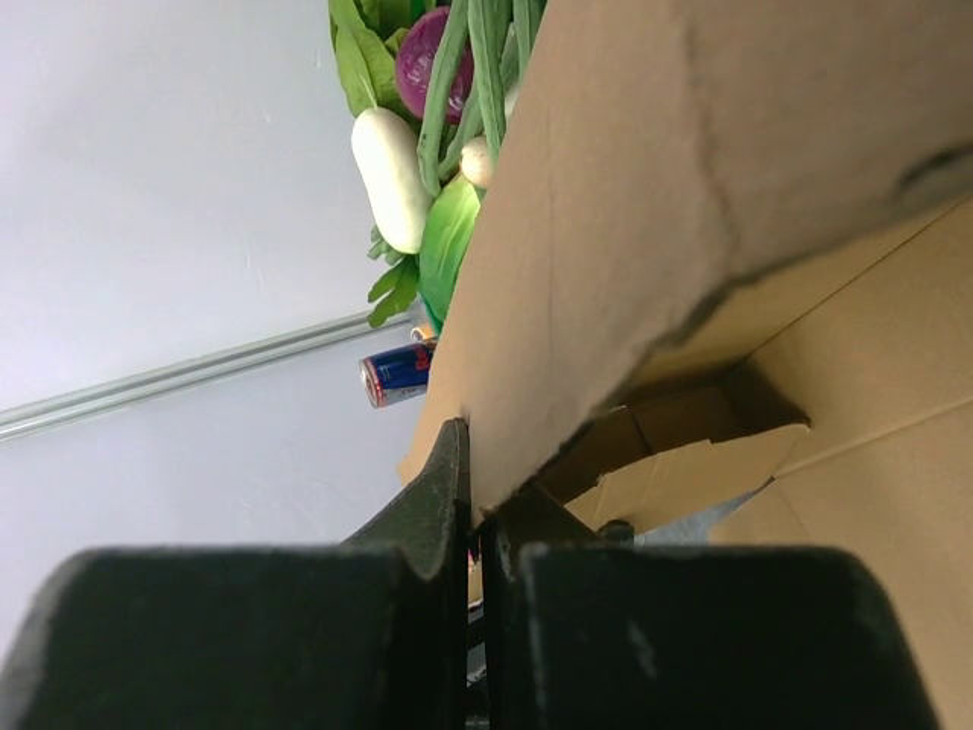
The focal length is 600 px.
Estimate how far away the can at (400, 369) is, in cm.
58.8
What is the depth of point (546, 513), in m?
0.090
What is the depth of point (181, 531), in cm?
77.7
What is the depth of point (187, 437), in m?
0.830
